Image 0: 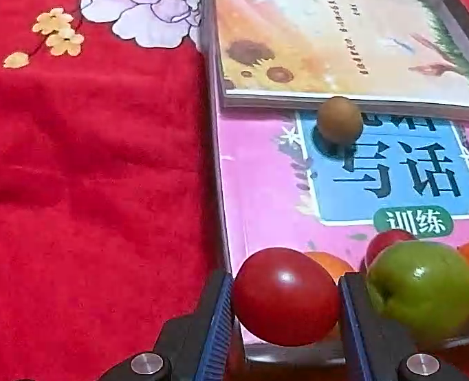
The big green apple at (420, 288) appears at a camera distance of 0.13 m.
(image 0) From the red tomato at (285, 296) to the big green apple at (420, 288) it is 0.06 m.
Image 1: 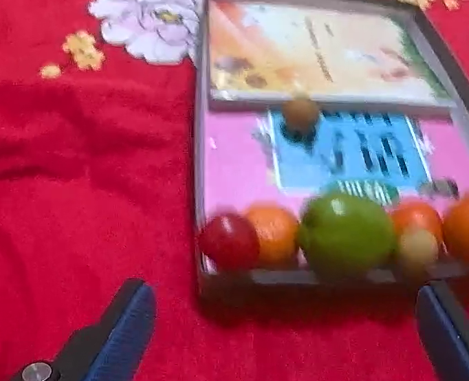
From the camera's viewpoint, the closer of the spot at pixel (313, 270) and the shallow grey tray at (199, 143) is the spot at pixel (313, 270).
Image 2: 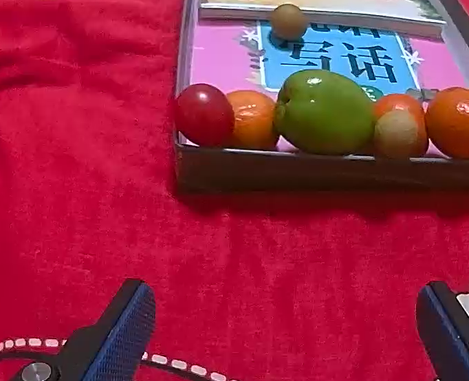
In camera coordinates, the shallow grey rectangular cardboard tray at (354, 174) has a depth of 0.22 m.
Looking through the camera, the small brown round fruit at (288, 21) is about 0.27 m away.
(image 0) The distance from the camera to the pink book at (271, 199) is 0.21 m.
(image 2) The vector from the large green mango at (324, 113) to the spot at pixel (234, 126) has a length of 0.04 m.
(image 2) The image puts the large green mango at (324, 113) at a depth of 0.19 m.
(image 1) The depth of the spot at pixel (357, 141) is 0.30 m.
